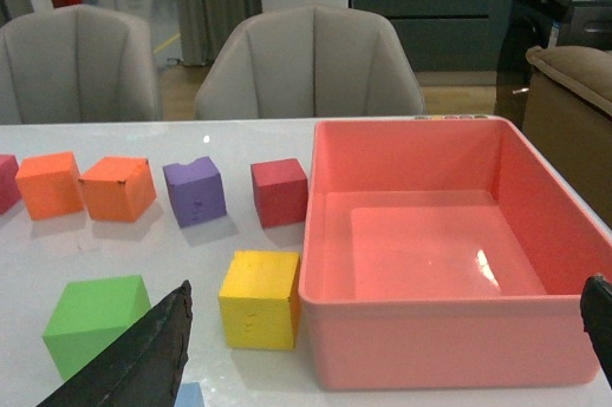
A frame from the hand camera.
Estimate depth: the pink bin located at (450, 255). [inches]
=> 20.6 in or so.
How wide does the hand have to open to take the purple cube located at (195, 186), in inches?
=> Probably around 2.4 in.
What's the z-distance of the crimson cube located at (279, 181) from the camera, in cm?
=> Estimated at 54.8 cm.
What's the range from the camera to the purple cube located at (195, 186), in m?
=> 0.556 m, roughly.
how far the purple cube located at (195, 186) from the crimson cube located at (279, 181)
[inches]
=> 4.0 in or so.
